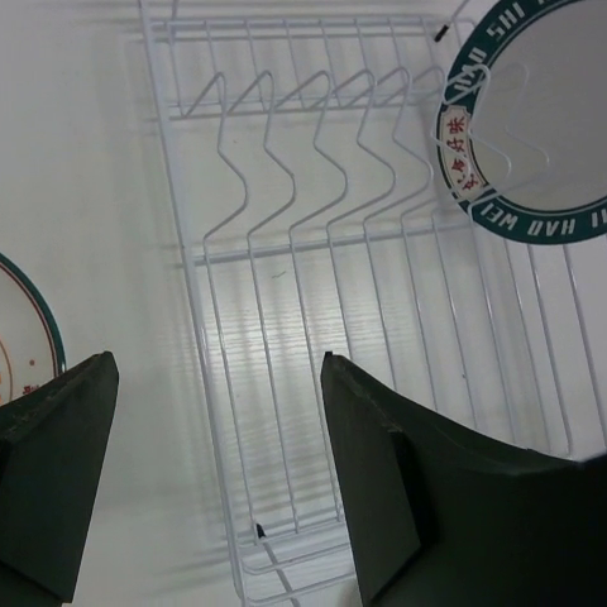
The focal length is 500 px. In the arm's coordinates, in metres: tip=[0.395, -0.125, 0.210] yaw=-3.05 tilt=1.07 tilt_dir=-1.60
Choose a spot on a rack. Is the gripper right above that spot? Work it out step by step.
Rack: pixel (325, 234)
Spot straight below the gripper: (162, 382)
Gap right in the image ~ 0.122 m
Gap up in the image ~ 0.112 m
Image right, in the arm's axes = (cos(yaw), sin(yaw)) = (cos(-3.05), sin(-3.05)) = (-0.996, -0.091)
Image up, in the arm's axes = (-sin(yaw), cos(yaw)) = (0.091, -0.996)
Move = gap right * image right + gap up * image up = 0.122 * (-0.996, -0.091) + 0.112 * (0.091, -0.996) = (-0.111, -0.123) m
New position = tip + move = (0.395, -0.125) + (-0.111, -0.123) = (0.284, -0.248) m
Length of the move = sqrt((-0.111)**2 + (-0.123)**2) = 0.166 m
Lined up (within 0.02 m)? 0.166 >= 0.02, so no
